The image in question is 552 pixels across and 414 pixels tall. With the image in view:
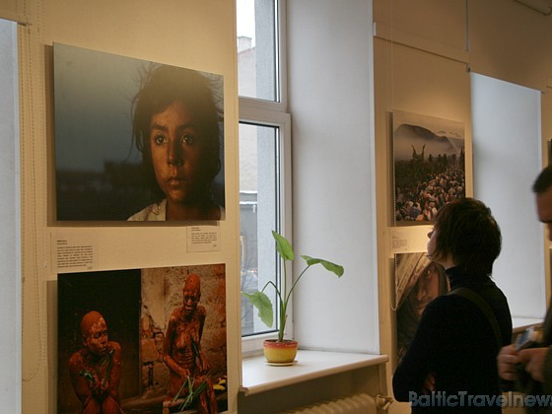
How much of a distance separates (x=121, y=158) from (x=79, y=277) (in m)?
0.46

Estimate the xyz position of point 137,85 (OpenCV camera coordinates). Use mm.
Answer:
(-522, -459, 2812)

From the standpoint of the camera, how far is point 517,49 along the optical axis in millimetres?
5398

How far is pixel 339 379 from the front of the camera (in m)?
3.95

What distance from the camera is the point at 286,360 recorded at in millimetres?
3703

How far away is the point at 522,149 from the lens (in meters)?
5.71

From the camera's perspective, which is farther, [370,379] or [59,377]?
[370,379]

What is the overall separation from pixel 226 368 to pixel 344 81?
1.80m

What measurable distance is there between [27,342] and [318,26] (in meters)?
2.56

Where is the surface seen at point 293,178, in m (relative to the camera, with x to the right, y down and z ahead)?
(0.10, -0.16, 4.31)

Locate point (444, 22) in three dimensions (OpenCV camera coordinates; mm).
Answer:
(1049, -1153, 4631)

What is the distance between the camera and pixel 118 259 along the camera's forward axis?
275cm

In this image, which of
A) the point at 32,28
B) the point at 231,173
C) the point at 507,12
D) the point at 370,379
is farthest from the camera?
the point at 507,12

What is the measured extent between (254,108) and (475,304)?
2043 millimetres

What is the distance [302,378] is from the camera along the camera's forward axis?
11.2 ft

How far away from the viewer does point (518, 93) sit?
225 inches

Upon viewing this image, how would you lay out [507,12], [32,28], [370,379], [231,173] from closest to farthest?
[32,28]
[231,173]
[370,379]
[507,12]

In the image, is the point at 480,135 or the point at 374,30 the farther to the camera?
the point at 480,135

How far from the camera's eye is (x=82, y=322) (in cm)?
258

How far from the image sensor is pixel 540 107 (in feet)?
18.4

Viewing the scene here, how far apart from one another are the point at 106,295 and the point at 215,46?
115cm

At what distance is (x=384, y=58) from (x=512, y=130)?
2.09 metres
